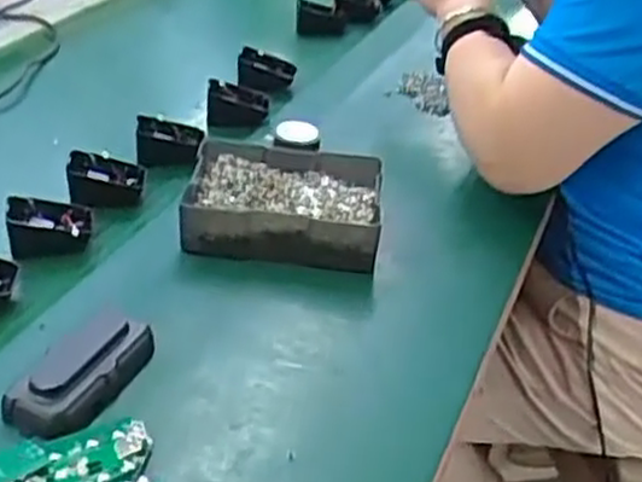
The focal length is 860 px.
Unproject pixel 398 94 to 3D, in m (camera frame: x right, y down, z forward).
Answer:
(0.090, -0.170, 0.993)

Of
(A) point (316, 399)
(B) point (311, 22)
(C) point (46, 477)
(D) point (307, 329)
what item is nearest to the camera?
(C) point (46, 477)

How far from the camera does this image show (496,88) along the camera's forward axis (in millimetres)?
736

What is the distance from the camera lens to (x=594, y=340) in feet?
2.66

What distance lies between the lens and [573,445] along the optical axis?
857 mm

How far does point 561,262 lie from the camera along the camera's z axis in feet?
2.73

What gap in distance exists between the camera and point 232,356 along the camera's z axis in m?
0.59

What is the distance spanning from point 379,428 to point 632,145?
0.35m

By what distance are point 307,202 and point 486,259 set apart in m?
0.16

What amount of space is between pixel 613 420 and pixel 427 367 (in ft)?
1.15

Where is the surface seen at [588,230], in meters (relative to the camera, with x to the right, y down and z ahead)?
(0.243, -0.010, 0.792)

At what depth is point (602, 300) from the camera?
821 mm

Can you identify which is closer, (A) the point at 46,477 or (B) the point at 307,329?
(A) the point at 46,477

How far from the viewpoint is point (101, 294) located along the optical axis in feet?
2.17

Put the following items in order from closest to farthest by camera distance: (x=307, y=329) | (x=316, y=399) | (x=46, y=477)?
1. (x=46, y=477)
2. (x=316, y=399)
3. (x=307, y=329)

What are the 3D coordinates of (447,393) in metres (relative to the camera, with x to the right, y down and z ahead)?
(0.081, 0.098, 0.560)

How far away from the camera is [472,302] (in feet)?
2.19

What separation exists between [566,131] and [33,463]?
0.51 m

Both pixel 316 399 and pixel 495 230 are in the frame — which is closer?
pixel 316 399

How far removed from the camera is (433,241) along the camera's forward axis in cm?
73.7

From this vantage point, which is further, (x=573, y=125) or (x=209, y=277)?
(x=573, y=125)

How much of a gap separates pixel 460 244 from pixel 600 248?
0.490 ft

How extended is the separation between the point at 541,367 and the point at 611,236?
0.14m
